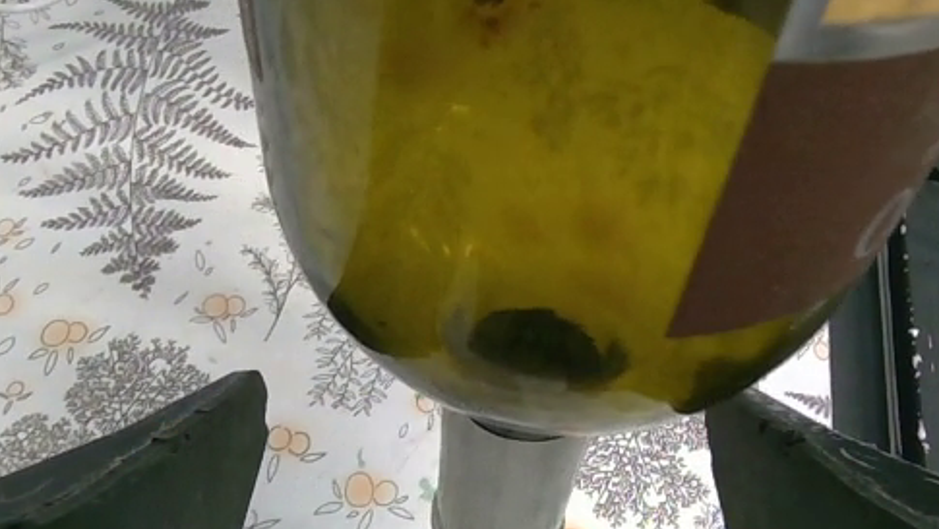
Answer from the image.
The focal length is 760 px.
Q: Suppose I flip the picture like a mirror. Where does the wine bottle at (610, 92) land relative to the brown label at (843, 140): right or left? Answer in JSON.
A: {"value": "right"}
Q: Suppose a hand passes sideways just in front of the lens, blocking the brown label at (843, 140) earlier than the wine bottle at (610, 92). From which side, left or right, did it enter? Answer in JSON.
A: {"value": "right"}
